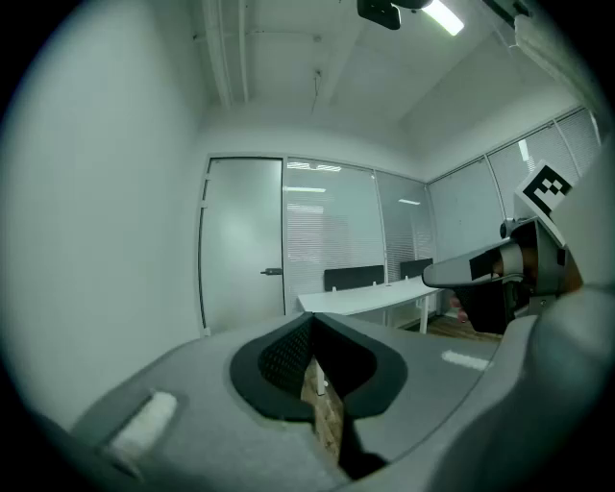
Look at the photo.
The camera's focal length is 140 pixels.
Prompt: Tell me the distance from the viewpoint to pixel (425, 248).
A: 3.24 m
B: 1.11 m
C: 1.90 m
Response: C

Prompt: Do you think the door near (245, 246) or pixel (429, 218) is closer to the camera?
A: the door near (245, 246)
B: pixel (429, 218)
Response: A

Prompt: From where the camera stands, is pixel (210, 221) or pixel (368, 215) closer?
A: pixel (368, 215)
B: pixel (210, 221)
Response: B

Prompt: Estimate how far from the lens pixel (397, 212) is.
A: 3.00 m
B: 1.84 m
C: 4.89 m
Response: B

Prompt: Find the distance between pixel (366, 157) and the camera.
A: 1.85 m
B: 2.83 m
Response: A

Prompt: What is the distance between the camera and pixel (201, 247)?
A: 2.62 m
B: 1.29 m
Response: B

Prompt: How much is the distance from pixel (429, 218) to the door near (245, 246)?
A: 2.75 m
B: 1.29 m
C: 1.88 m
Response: A

